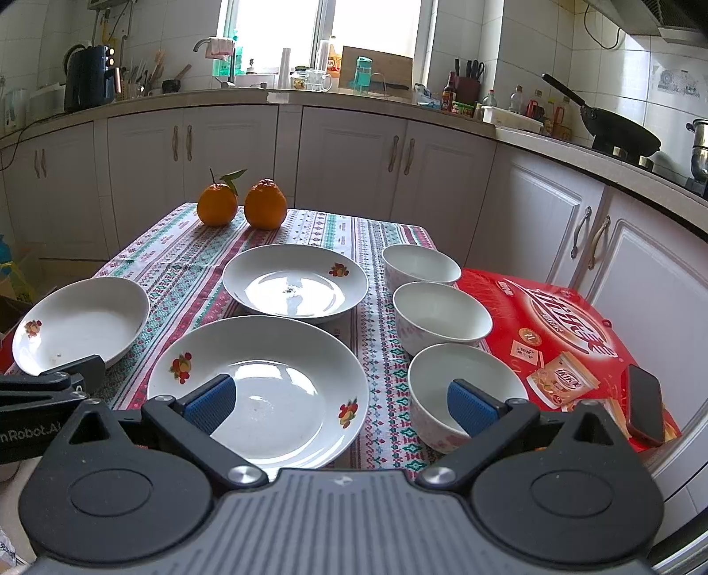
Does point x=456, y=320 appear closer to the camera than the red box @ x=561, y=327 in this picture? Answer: yes
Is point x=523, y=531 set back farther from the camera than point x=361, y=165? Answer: no
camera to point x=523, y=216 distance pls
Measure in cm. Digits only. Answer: 94.7
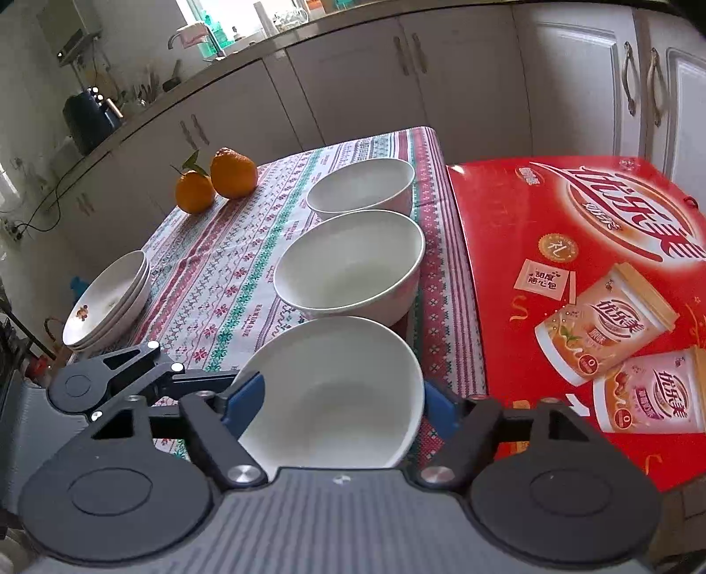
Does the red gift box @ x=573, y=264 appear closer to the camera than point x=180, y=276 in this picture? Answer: yes
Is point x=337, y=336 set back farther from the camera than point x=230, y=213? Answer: no
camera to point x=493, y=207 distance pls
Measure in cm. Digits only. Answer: 31.7
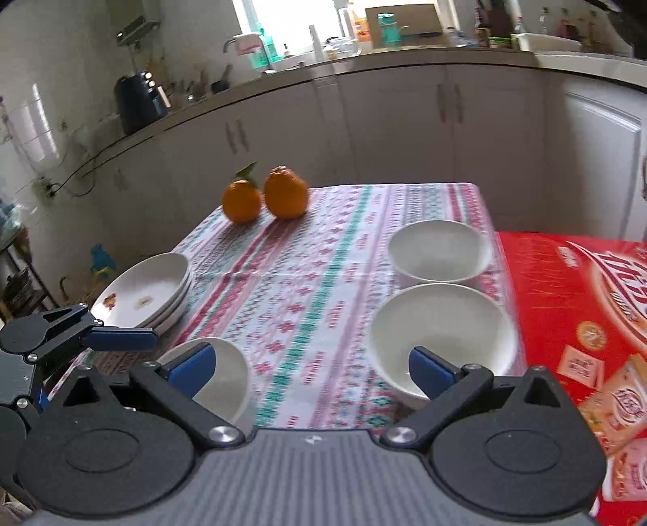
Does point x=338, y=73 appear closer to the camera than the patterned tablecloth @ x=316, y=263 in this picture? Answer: no
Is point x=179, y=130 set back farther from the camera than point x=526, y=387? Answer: yes
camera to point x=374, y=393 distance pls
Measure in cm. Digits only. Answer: 23.2
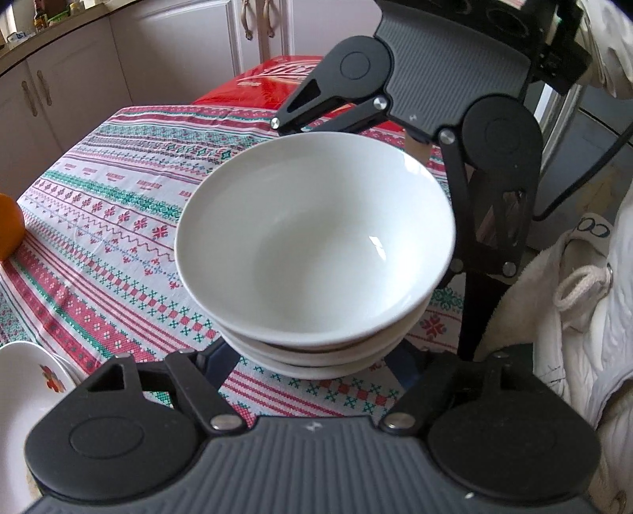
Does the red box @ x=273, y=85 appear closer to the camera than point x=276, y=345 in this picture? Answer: no
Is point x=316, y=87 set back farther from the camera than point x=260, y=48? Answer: no
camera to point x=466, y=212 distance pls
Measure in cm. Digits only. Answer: 12.5
